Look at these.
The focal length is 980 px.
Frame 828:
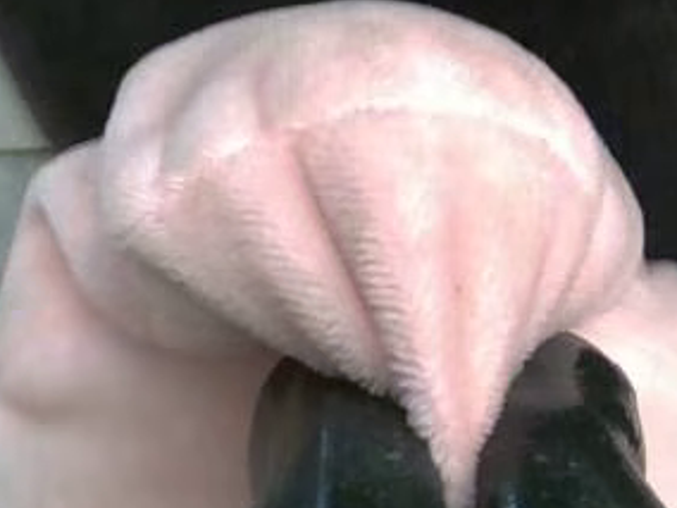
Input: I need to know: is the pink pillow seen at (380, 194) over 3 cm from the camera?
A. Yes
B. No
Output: A.
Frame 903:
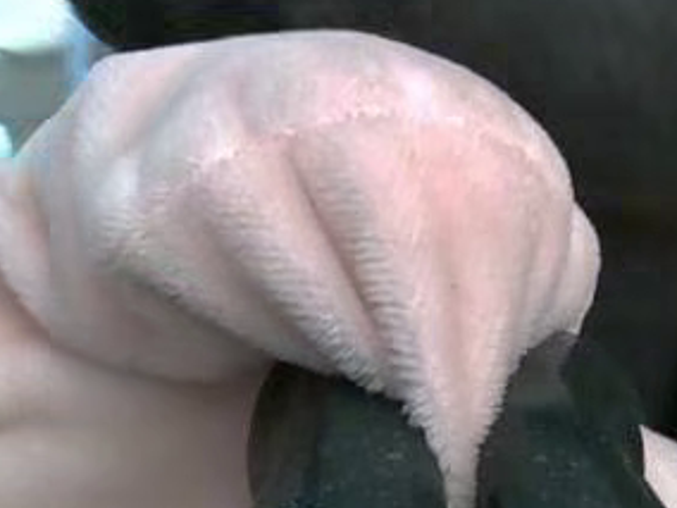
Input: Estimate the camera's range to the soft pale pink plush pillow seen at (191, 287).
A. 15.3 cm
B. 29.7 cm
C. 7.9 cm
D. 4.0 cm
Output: C.
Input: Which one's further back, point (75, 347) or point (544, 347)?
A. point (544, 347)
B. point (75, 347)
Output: B.
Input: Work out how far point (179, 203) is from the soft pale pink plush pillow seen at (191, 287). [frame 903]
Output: 0.7 cm.
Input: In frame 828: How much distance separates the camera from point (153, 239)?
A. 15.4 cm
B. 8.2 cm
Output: B.
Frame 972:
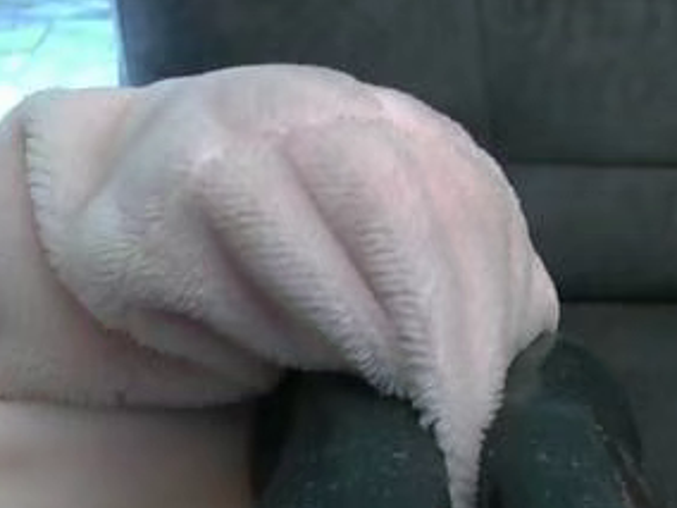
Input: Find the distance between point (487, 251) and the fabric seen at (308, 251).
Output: 1.6 cm.
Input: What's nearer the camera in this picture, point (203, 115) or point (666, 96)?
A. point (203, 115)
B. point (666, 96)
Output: A.
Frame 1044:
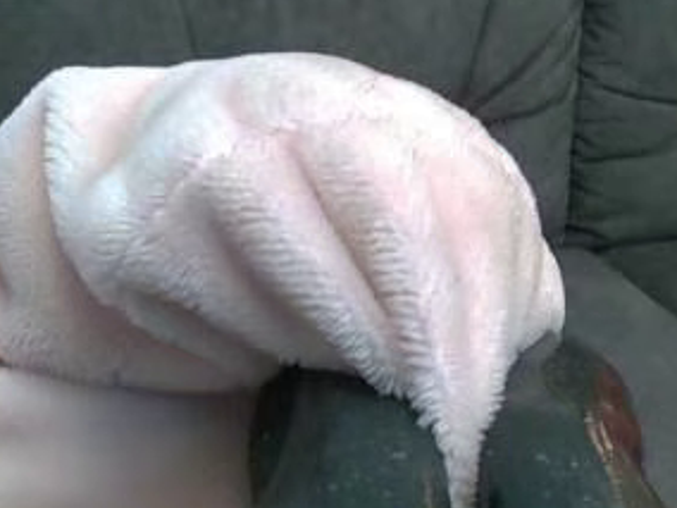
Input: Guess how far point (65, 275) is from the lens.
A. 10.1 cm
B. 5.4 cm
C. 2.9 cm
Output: A.
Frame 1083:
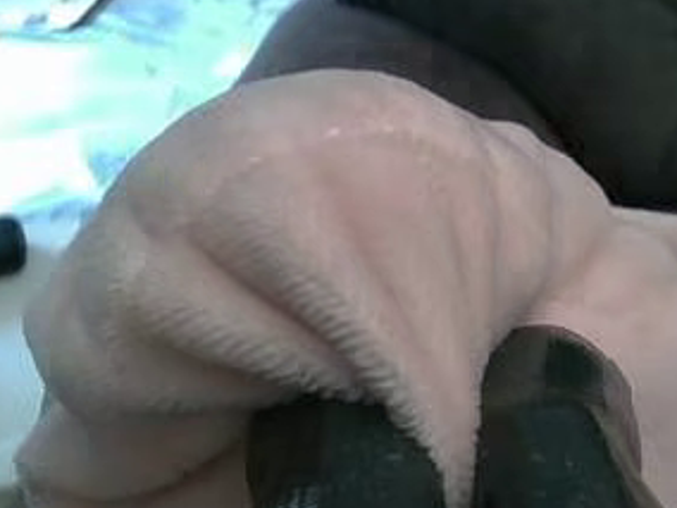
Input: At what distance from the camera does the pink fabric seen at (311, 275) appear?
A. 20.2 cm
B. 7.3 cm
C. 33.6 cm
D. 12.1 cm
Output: B.
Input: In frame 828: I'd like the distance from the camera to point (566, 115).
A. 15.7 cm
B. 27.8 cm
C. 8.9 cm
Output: C.
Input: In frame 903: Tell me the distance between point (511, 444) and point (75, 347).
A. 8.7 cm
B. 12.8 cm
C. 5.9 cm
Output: C.
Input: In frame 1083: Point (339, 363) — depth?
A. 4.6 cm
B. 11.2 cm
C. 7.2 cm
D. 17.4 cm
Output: C.
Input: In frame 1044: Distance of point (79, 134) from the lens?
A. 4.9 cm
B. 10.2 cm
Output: B.
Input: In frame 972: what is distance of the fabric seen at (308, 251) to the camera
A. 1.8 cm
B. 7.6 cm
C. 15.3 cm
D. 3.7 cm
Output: B.
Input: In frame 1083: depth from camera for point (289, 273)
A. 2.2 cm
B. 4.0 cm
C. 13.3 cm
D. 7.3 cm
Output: D.
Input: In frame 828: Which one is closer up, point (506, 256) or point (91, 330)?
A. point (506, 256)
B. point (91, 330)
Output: A.
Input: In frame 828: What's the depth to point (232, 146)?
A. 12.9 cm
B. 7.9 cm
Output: B.
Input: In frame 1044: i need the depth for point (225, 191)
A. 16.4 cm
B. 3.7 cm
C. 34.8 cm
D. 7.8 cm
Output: D.
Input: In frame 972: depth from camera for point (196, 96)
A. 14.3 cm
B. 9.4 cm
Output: B.
